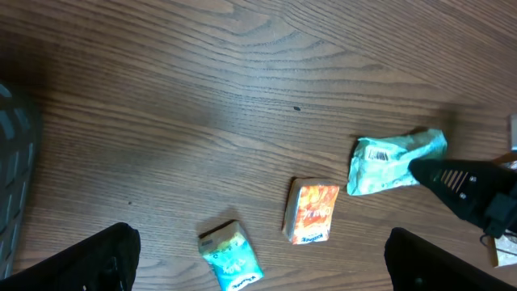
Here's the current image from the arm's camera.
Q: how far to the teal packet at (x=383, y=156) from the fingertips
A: Something like 26.0 cm.
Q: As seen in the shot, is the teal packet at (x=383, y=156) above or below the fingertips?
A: The teal packet at (x=383, y=156) appears above the fingertips in the shot.
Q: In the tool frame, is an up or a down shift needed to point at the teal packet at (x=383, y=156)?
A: Move the gripper down.
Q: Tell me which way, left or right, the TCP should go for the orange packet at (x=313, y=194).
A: Pretty sure it's right.
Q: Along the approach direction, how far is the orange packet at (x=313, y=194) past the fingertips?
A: About 17.2 cm along the axis.
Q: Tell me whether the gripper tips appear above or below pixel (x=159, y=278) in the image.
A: The gripper tips appear above pixel (x=159, y=278) in the image.
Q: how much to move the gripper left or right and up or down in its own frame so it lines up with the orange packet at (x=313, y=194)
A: Move 6.1 cm right and 10.7 cm down.
